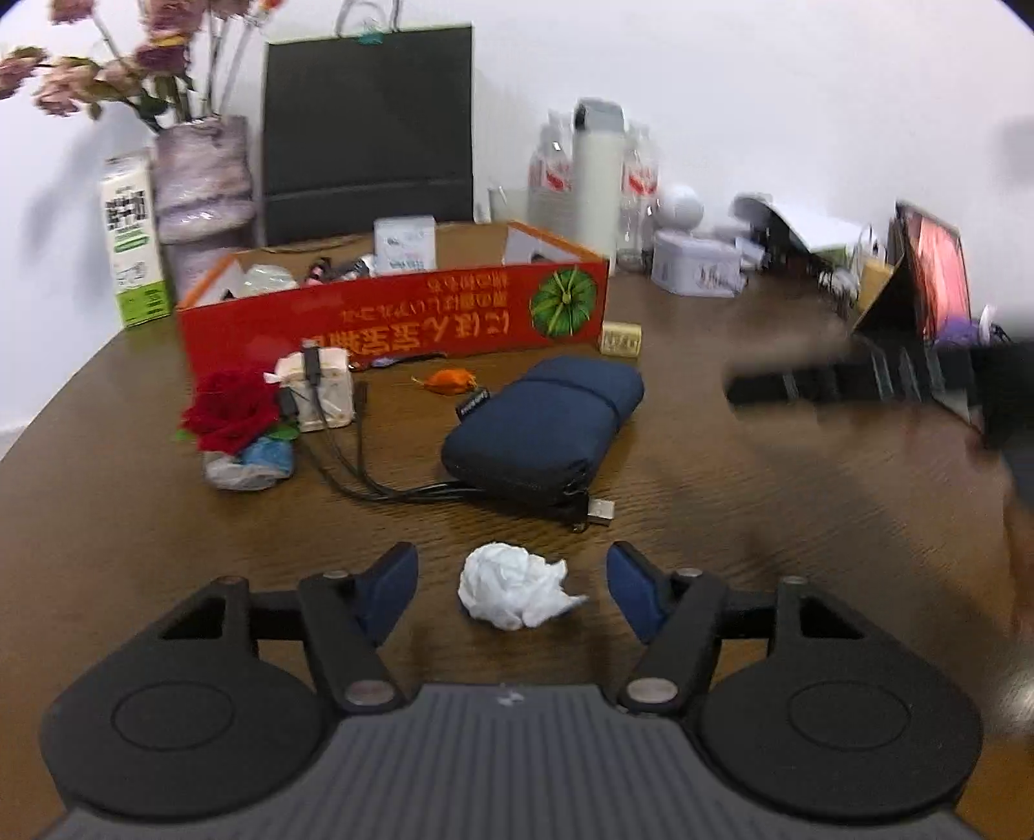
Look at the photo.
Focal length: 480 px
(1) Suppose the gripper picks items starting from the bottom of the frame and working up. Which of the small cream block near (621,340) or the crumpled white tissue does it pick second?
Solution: the small cream block
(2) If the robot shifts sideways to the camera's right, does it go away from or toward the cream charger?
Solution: away from
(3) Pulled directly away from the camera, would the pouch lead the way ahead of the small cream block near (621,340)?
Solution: no
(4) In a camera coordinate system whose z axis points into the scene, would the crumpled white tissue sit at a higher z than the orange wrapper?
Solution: no
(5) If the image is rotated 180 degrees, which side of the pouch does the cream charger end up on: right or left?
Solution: right
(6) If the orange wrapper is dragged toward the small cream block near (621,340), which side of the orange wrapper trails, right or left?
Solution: left
